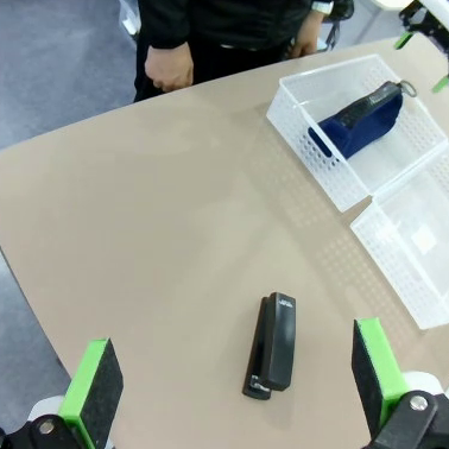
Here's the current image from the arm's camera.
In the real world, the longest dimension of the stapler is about 4.8 in.
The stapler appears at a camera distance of 17.1 in.
